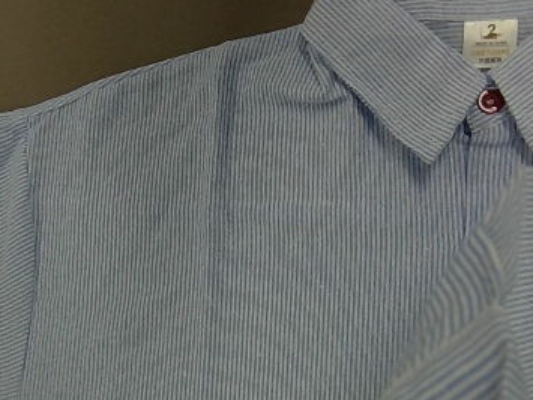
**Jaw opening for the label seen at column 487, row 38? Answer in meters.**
0.026 meters

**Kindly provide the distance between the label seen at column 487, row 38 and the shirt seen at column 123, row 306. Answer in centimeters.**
24.2 centimeters

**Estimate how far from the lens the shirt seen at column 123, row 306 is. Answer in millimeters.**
396 millimeters

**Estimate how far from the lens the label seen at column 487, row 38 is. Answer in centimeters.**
35.6 centimeters

